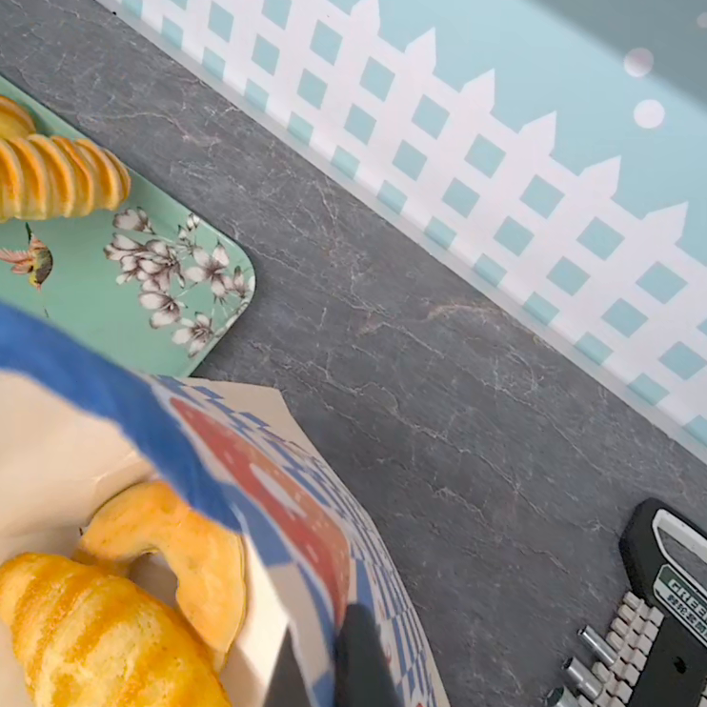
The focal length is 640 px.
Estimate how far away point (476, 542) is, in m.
0.46
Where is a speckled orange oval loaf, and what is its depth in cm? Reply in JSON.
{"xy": [130, 696], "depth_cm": 26.5}
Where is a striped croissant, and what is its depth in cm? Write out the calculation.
Pixel: (40, 176)
Opposite edges: (14, 139), (14, 218)
Size in pixels = 218 − 139 = 79 px
Actual size ≈ 5.4 cm
Distance from the camera = focal length × actual size / size in pixels = 640 × 5.4 / 79 = 43.7 cm
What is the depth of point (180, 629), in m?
0.29
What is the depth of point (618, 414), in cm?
56.3
